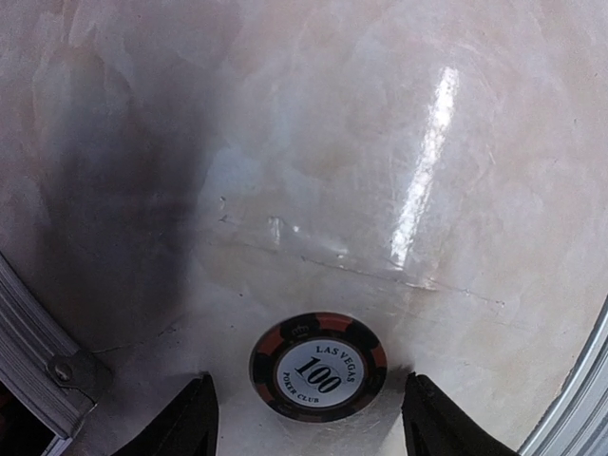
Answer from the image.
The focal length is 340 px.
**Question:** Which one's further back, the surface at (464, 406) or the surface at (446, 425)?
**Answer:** the surface at (464, 406)

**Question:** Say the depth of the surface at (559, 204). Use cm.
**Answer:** about 8.7 cm

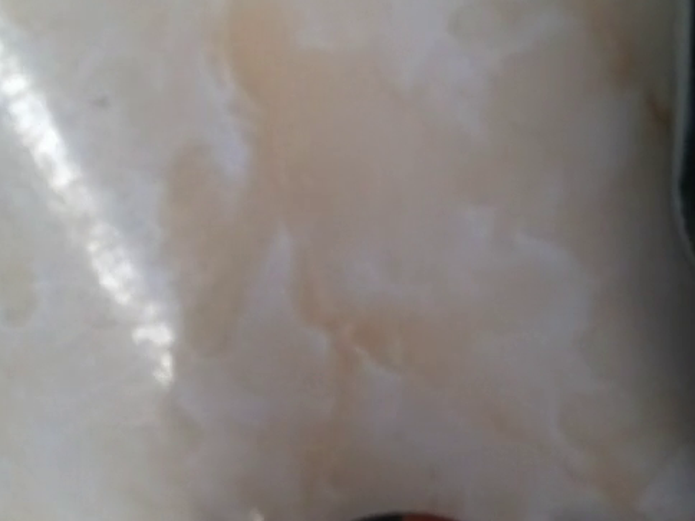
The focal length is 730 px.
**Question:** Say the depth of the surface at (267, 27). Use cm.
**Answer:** about 9.4 cm

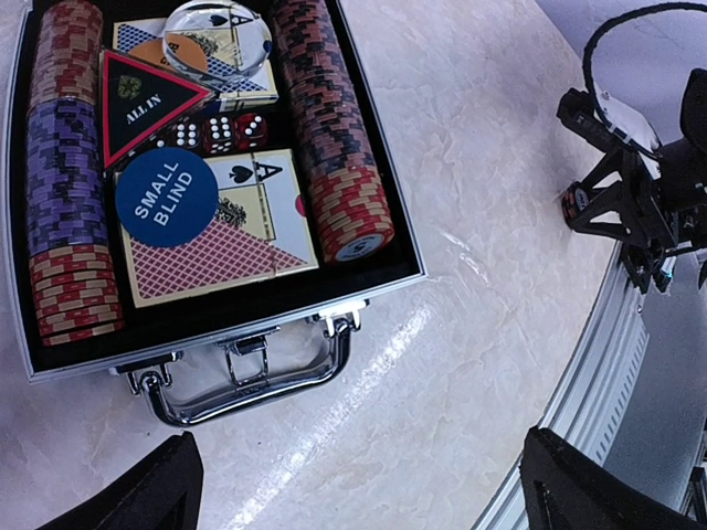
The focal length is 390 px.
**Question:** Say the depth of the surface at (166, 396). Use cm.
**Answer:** about 17.0 cm

